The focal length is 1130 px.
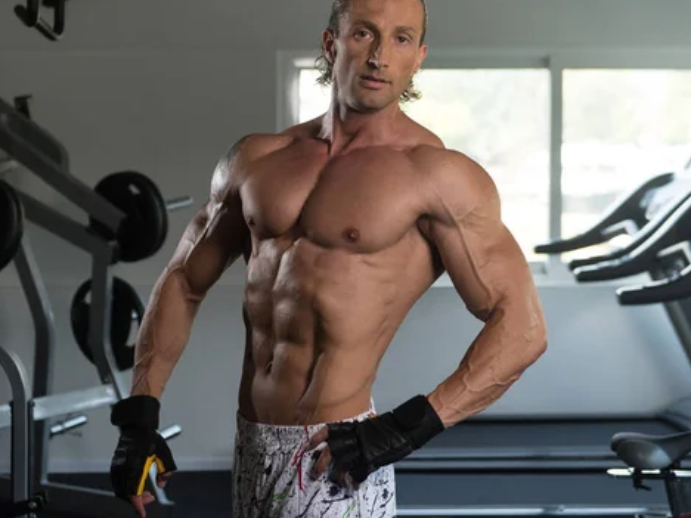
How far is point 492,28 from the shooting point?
5.27 m

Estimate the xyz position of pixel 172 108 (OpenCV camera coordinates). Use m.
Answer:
(-0.80, -0.70, 5.21)

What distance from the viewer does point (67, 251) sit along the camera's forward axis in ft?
17.0

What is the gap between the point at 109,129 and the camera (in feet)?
17.0

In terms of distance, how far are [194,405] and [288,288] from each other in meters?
3.54

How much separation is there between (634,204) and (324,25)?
64.2 inches

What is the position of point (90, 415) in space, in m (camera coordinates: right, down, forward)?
(-1.18, 0.73, 5.23)

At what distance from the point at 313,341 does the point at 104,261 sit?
272cm

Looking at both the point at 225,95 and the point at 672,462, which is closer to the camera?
the point at 672,462

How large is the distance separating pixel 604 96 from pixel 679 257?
1.12m

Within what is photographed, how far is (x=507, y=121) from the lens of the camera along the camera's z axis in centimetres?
549

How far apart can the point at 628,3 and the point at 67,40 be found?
2618 mm

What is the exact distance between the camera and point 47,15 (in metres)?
5.18

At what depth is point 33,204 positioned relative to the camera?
4415 mm

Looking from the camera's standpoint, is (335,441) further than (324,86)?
No

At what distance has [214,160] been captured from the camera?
5207mm

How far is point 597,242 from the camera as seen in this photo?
4821 millimetres

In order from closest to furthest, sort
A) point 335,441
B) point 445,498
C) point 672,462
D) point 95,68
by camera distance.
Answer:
1. point 335,441
2. point 672,462
3. point 445,498
4. point 95,68

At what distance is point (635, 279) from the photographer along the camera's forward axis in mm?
5645

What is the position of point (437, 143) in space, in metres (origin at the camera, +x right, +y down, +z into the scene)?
(0.15, -0.19, 1.89)

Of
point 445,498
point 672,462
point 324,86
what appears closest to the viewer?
point 324,86

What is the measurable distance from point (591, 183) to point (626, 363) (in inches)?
35.0

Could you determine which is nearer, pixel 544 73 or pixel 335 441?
pixel 335 441
